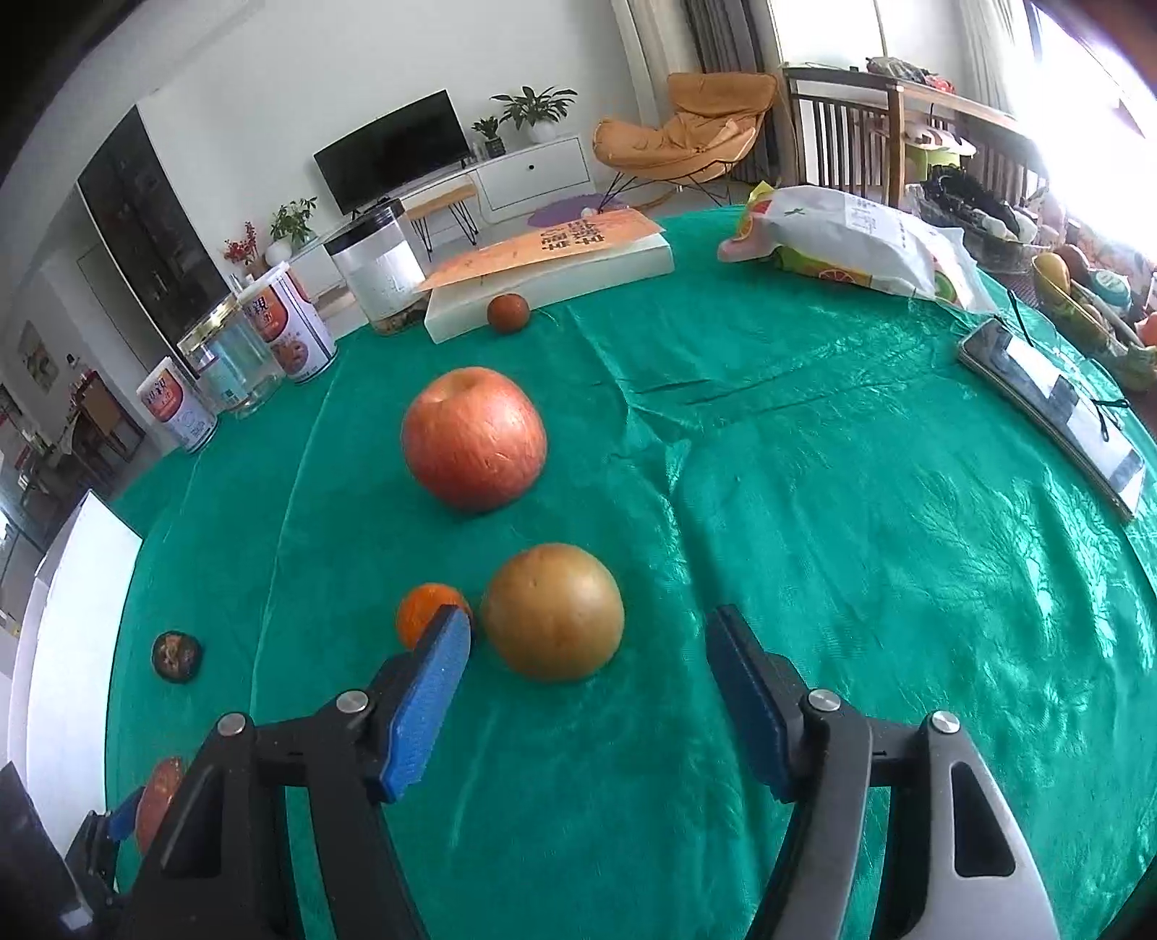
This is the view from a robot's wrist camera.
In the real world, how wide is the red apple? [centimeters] 6.2
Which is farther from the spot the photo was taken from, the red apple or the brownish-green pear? red apple
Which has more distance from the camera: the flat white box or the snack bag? flat white box
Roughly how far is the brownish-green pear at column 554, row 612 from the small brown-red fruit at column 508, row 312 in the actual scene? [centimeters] 24.3
